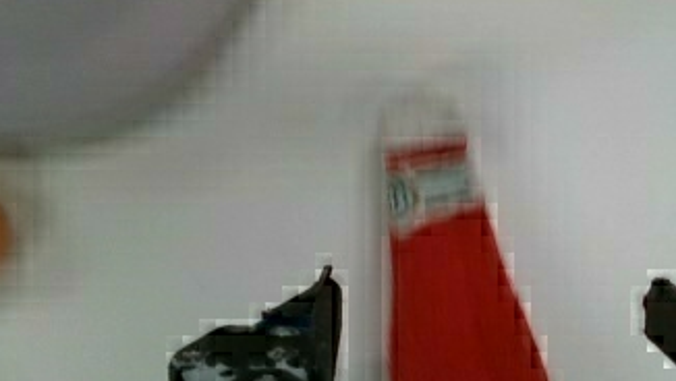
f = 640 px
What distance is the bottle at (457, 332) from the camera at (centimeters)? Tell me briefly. Approximately 24.4 cm.
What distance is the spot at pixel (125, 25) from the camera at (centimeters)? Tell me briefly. Approximately 26.8 cm.
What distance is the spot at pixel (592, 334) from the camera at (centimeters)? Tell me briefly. Approximately 25.5 cm.
